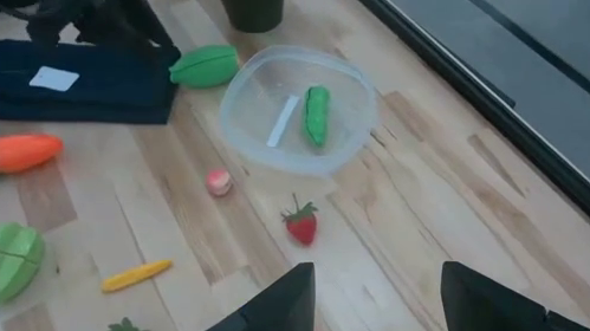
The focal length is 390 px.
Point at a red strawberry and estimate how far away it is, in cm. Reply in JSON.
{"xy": [300, 221], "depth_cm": 39.8}
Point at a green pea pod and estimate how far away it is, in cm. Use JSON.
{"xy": [316, 96], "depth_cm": 47.3}
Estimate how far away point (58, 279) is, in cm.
38.0
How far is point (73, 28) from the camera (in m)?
0.556
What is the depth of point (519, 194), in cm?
46.0
